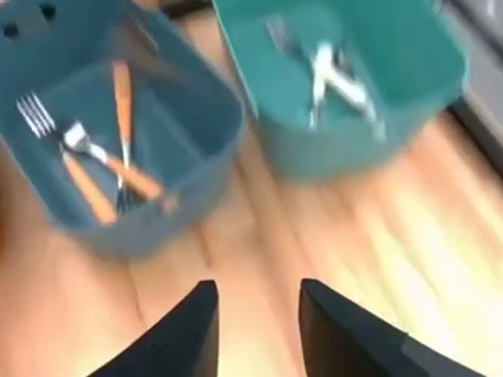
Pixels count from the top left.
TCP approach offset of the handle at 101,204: 333 mm.
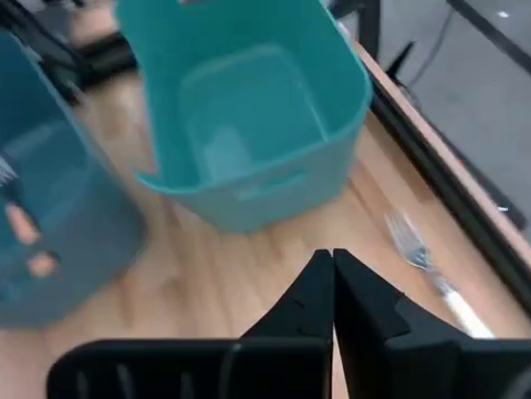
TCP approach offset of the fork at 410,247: 193 mm.
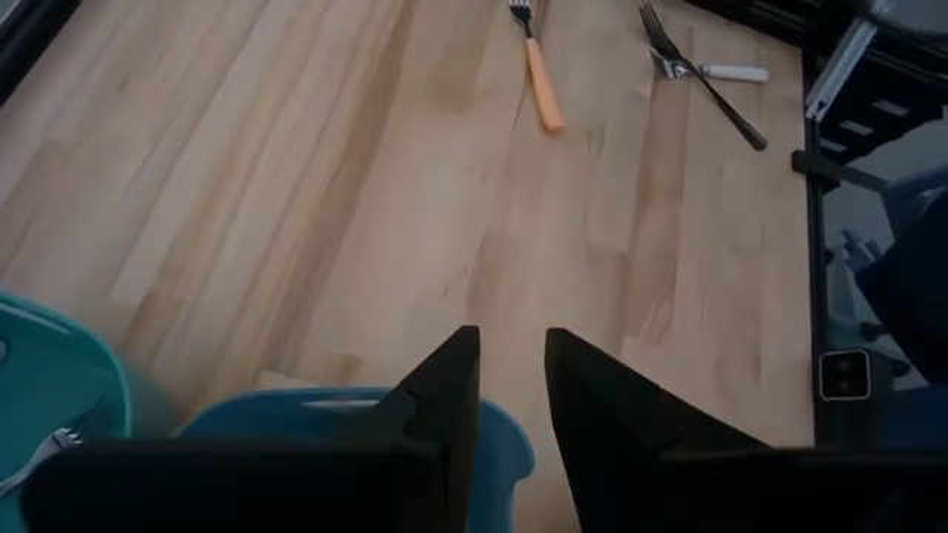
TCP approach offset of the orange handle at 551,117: 394 mm.
